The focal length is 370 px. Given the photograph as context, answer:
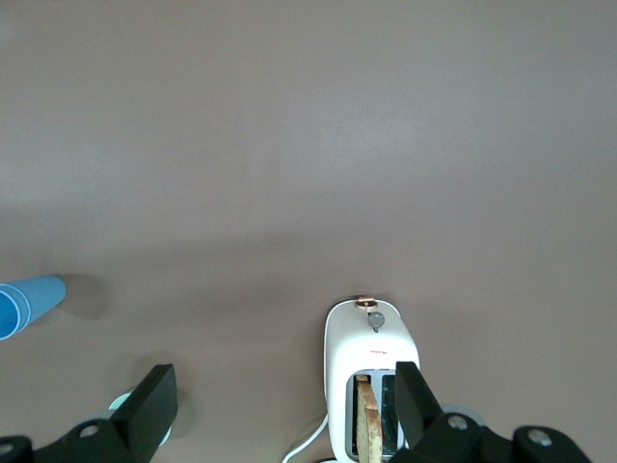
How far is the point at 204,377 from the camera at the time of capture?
0.710m

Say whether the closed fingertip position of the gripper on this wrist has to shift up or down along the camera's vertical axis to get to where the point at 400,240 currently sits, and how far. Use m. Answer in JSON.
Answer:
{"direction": "up", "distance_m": 0.046}

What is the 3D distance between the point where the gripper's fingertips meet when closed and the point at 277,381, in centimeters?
59.0

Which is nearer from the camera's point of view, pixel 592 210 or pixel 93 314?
pixel 592 210

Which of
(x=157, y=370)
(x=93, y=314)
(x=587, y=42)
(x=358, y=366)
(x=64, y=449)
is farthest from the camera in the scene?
(x=93, y=314)

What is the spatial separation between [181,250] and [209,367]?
0.230 m

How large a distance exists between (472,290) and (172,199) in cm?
56.4

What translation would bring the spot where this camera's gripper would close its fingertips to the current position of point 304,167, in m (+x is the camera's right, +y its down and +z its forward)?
(-0.001, -0.173, 0.484)

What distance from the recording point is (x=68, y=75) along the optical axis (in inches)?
24.94

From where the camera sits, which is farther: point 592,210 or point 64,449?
point 592,210

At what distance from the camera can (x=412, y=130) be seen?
634 mm

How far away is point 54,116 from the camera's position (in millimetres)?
644

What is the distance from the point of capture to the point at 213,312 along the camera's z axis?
2.264 feet

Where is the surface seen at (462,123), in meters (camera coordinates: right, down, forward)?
(0.257, -0.185, 0.630)

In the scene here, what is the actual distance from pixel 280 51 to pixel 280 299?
42.9cm

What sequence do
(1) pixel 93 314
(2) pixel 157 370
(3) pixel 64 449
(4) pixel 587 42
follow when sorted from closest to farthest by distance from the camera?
(3) pixel 64 449 → (2) pixel 157 370 → (4) pixel 587 42 → (1) pixel 93 314

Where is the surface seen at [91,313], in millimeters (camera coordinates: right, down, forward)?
(-414, 151, 696)

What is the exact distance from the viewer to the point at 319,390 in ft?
2.322

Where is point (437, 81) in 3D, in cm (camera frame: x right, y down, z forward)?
(21.1, -25.4, 62.1)

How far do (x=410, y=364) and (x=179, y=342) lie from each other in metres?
0.643

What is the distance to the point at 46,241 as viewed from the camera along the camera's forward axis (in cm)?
67.7

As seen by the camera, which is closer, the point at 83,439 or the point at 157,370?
the point at 83,439

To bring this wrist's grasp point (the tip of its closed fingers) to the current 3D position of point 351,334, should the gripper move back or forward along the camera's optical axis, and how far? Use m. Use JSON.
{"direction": "forward", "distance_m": 0.379}

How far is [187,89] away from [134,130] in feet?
0.388

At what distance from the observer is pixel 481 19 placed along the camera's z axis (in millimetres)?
605

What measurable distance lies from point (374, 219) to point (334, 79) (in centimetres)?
24.7

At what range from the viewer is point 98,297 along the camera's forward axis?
27.22 inches
